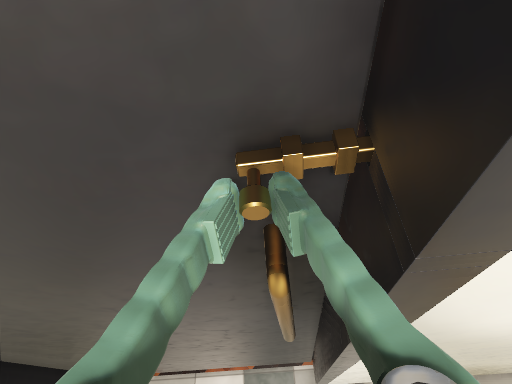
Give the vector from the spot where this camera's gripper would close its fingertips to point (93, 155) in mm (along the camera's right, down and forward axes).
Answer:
(-98, -27, 6)

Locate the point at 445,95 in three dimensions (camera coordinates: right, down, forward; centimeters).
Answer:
(5.9, -3.0, 9.5)

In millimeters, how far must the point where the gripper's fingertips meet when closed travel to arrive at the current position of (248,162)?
23

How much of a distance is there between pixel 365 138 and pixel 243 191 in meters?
0.078

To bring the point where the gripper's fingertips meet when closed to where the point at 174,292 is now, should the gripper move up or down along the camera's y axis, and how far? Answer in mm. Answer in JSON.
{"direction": "down", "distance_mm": 32}

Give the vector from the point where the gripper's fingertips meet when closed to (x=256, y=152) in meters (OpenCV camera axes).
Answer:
(0.000, -0.029, 0.005)

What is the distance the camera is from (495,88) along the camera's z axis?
0.242 ft

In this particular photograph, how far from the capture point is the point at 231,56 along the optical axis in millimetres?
136

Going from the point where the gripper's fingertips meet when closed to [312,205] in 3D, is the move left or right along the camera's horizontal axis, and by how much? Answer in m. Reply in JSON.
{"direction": "right", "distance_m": 0.026}

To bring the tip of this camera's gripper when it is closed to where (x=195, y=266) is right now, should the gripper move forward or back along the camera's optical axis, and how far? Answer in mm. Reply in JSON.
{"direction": "back", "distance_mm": 49}

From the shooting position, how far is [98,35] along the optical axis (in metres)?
0.125

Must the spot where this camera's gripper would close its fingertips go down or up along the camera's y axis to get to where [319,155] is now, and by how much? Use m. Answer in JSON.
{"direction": "up", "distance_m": 0.026}

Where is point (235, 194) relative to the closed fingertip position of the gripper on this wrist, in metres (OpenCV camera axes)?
(-0.011, -0.004, -0.012)

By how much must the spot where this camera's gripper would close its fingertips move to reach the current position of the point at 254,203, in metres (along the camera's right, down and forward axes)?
(-0.001, 0.001, -0.019)

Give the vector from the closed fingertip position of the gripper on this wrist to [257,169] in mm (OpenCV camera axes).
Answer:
(1, -18, 1)

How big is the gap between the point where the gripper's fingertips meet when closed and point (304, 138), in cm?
4.7

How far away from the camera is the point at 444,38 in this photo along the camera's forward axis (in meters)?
0.092

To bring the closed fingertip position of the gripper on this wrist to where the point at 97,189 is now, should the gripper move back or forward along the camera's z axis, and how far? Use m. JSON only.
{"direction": "forward", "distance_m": 0.034}
